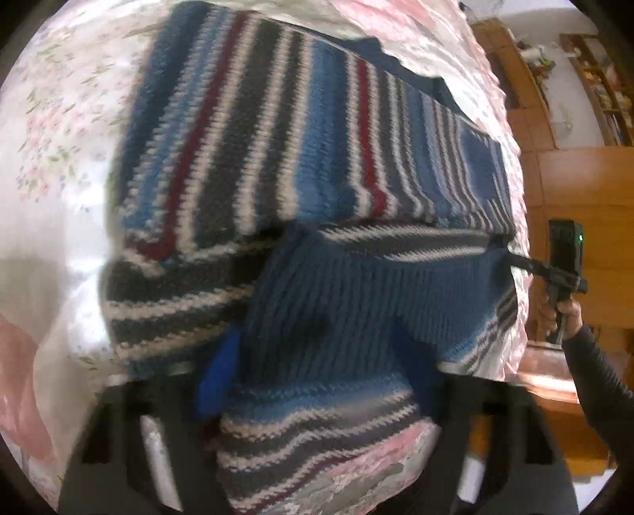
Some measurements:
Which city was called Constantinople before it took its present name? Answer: Istanbul
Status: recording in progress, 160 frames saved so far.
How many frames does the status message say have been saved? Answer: The status message says 160 frames have been saved.
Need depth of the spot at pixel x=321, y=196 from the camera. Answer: 130 mm.
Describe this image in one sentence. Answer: A striped knitted sweater in blue, black, cream and dark red lies partly folded in front of a dark gripper, while a hand at the right holds another dark device.
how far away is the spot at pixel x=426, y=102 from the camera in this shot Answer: 197 mm.
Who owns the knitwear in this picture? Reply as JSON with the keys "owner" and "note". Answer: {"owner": null, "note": "The photo doesn't show who owns it, so I can't tell."}
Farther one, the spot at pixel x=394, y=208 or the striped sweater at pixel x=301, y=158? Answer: The spot at pixel x=394, y=208.
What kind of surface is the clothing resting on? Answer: It is resting on a shiny, pale fabric cover with a pink floral pattern.
